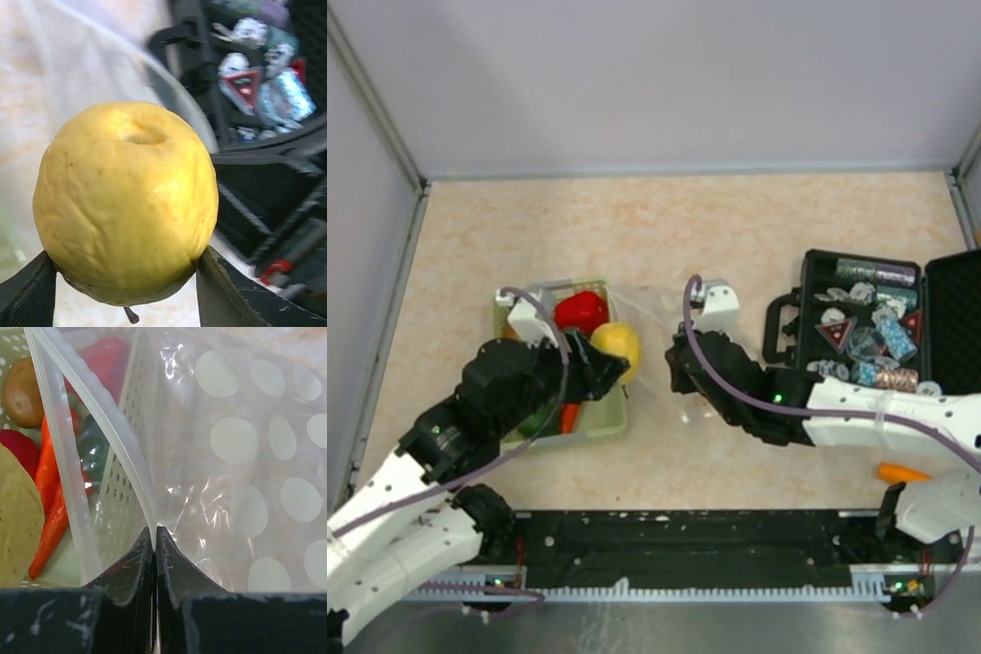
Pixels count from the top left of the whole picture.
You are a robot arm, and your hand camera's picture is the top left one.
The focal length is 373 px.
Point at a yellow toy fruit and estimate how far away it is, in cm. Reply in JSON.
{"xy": [125, 201], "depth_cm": 11.1}
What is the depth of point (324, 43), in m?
0.584
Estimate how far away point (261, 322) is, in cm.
7.6
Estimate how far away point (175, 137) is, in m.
0.121
